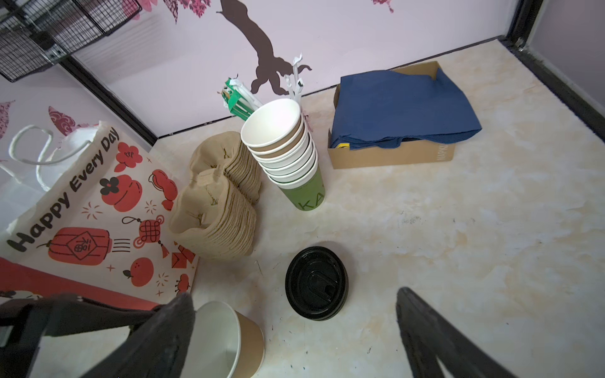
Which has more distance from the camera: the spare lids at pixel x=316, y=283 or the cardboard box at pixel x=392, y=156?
the cardboard box
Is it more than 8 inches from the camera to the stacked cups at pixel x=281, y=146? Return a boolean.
true
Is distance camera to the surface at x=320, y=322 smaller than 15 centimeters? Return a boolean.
false
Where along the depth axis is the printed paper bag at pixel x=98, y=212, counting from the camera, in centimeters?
29.8 centimeters
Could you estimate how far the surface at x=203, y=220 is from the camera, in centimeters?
36.3 centimeters
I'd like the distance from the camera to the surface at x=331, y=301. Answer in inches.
11.1 inches
